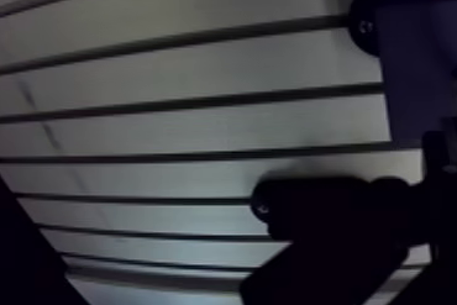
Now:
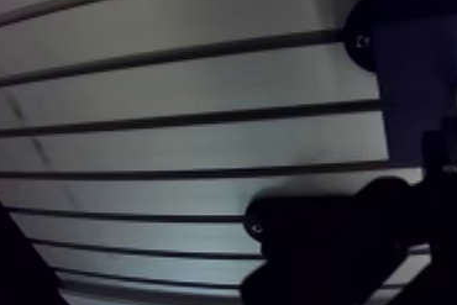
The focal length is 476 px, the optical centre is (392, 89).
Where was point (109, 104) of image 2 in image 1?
[118, 89]
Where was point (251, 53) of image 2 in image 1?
[258, 38]
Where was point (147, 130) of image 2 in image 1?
[155, 114]
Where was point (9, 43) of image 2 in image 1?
[19, 31]
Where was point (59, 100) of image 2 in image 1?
[69, 86]
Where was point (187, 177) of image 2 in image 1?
[193, 159]
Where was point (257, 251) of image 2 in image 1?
[264, 232]
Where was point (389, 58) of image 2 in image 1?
[392, 43]
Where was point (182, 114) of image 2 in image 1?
[189, 98]
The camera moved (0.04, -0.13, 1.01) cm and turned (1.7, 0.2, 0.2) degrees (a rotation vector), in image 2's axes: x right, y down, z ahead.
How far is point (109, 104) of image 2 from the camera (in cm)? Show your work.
Match in image 1: (118, 89)
Lens distortion: too large to triangulate
Depth by eye ~ 29.7 cm
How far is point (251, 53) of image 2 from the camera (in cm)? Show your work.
Match in image 1: (258, 38)
Lens distortion: too large to triangulate
Depth by eye ~ 27.6 cm
